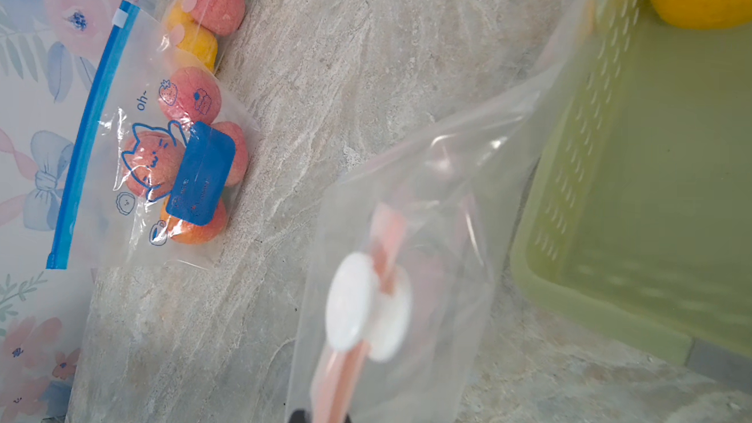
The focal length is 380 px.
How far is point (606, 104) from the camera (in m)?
0.225
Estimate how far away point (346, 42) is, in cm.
38.5
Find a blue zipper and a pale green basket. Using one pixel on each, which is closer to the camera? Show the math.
Blue zipper: at (121, 31), depth ≈ 35.0 cm
Pale green basket: at (708, 224), depth ≈ 20.3 cm
Comparison: 20.3 < 35.0
Closer: pale green basket
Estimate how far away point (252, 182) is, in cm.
42.2
